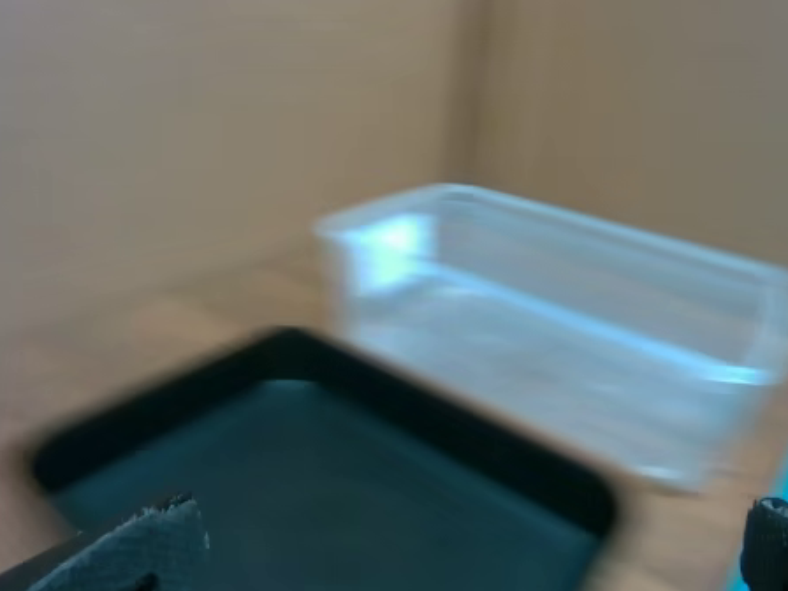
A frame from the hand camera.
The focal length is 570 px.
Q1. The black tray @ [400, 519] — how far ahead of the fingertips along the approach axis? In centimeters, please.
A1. 16.3 cm along the approach axis.

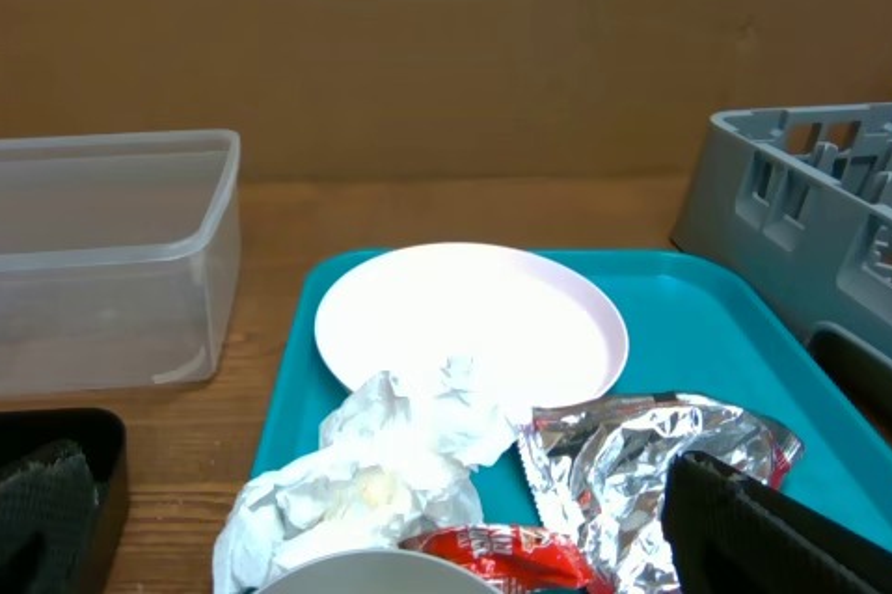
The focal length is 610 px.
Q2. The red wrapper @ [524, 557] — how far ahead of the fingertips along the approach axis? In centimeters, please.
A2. 9.0 cm along the approach axis.

